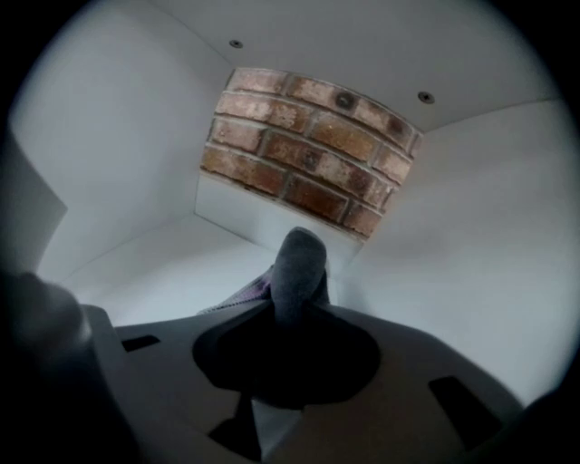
camera range to point column 279, row 175 (centimeters):
23.7
point column 263, row 115 camera distance (centimeters):
19.8
nearer to lens (point column 282, row 323 / point column 246, row 207):
point column 282, row 323
point column 321, row 211 vs point column 234, row 227 closest:
point column 234, row 227
depth to point column 243, row 245 (centimeters):
18.2
